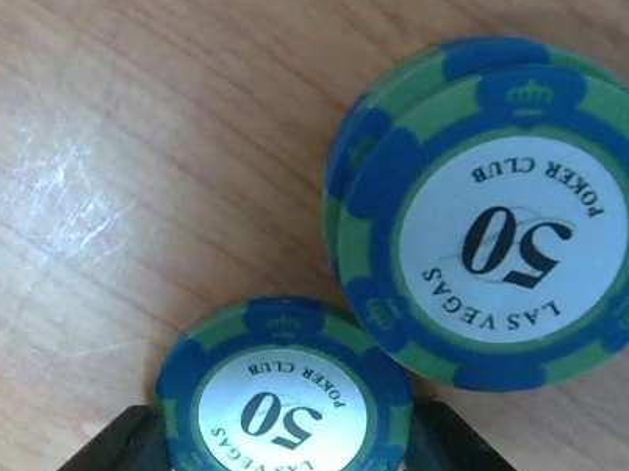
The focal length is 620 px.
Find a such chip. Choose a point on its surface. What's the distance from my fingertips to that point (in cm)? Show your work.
Where the fingertips would meet: pixel (286, 435), depth ≈ 9.5 cm
Such chip: pixel (287, 410), depth ≈ 8.7 cm
Ahead = object depth − fingertip depth = 8.7 − 9.5 = -0.8 cm
Right of the fingertips ≈ 0.0 cm
Down from the fingertips ≈ -0.6 cm
Total distance = √(ahead² + right² + down²) = √((-0.8)² + 0.0² + (-0.6)²) = 1.0 cm
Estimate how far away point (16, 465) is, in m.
0.10
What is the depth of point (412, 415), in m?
0.09
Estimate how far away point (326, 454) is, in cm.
9.0
